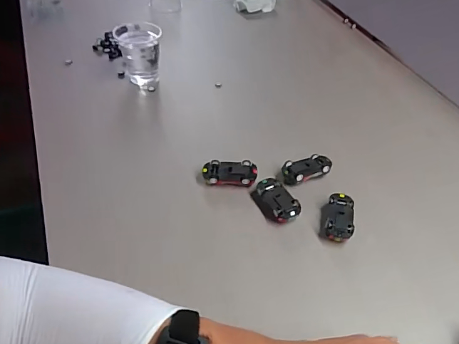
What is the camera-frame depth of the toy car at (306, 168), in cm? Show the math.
Edge pixels: (280, 175), (332, 163)
True size across the line of sight ≈ 6.7 cm
Size in the image = √((332 - 280)² + (175 - 163)²) = 53 px
Focal length ≈ 410 px
Distance from the camera = focal length · true size / size in the image = 410 · 6.7 / 53 = 51.8 cm
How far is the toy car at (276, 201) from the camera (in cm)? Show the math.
Edge pixels: (256, 183), (293, 220)
True size across the line of sight ≈ 6.1 cm
Size in the image = √((293 - 256)² + (220 - 183)²) = 52 px
Distance from the camera = focal length · true size / size in the image = 410 · 6.1 / 52 = 48.1 cm
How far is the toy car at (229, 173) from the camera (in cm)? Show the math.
Edge pixels: (200, 173), (257, 173)
True size across the line of sight ≈ 7.0 cm
Size in the image = 257 - 200 = 57 px
Distance from the camera = focal length · true size / size in the image = 410 · 7.0 / 57 = 50.4 cm
